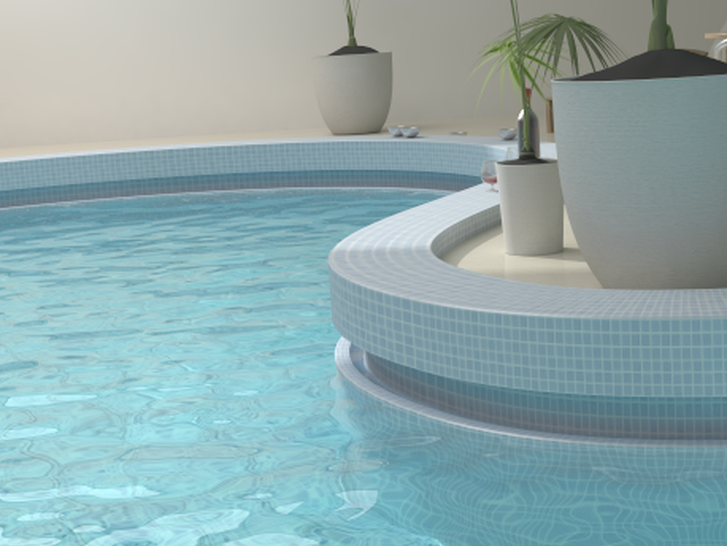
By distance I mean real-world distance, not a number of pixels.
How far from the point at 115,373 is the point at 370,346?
1016mm

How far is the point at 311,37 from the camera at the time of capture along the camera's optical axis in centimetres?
1230

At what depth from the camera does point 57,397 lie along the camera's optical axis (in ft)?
14.6

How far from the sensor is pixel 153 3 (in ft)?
40.2

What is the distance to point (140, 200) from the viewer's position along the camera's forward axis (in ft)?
32.5

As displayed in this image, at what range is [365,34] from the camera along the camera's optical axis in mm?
12299

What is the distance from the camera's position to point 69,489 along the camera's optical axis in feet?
11.6

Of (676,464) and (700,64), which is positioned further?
(700,64)

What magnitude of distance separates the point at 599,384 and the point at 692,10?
9.33 meters

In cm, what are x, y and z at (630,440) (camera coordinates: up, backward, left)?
(-43, -360, -68)

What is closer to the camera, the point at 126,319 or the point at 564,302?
the point at 564,302

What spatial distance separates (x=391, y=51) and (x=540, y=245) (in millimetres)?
6688

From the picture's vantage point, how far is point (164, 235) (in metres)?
8.03

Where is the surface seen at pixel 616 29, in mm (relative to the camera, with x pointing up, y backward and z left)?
(2138, -12275, -2221)

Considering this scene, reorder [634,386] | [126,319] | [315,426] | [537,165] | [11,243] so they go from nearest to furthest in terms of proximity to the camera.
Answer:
1. [634,386]
2. [315,426]
3. [537,165]
4. [126,319]
5. [11,243]

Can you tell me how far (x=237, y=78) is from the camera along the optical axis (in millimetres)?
12371

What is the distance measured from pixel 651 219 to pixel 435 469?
99 centimetres

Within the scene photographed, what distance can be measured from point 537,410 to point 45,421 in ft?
4.81

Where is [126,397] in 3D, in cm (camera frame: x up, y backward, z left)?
(-39, -441, 74)

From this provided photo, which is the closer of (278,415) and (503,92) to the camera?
(278,415)

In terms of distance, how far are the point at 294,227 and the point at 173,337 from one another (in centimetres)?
282

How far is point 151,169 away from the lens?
33.2ft

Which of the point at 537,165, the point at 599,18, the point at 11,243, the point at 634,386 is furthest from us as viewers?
the point at 599,18
